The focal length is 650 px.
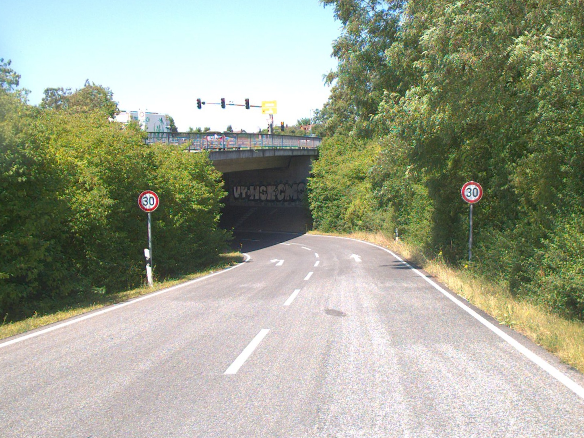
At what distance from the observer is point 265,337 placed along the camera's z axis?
29.6 feet

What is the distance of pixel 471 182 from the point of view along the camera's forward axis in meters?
18.4

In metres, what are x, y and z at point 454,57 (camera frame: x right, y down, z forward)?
(2.69, -2.56, 10.69)

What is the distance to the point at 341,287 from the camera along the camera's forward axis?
15791mm

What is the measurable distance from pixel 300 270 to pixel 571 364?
51.3 feet

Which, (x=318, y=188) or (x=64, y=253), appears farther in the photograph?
(x=318, y=188)

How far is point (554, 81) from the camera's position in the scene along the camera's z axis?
9.02m

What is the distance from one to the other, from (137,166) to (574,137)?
13348mm

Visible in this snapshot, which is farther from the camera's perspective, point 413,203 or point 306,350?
point 413,203

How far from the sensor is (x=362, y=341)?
8.55 metres

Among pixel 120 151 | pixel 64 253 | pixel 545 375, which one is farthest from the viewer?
pixel 120 151

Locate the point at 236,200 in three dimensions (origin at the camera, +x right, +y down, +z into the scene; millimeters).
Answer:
(-5473, -1758, 65300)

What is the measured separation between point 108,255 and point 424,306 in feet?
32.6

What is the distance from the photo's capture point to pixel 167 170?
21.7 meters

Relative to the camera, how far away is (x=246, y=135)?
42689mm

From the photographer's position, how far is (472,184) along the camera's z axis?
18375mm

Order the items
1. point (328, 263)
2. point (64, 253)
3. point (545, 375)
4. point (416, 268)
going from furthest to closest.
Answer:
point (328, 263) > point (416, 268) > point (64, 253) > point (545, 375)

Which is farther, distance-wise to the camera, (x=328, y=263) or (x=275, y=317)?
(x=328, y=263)

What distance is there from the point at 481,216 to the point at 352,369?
1303 cm

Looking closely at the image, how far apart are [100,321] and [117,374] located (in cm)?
437

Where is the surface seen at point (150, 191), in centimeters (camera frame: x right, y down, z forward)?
(-462, -87, 2153)

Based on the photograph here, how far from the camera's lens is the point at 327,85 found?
816 inches

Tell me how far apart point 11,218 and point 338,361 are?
7890 mm
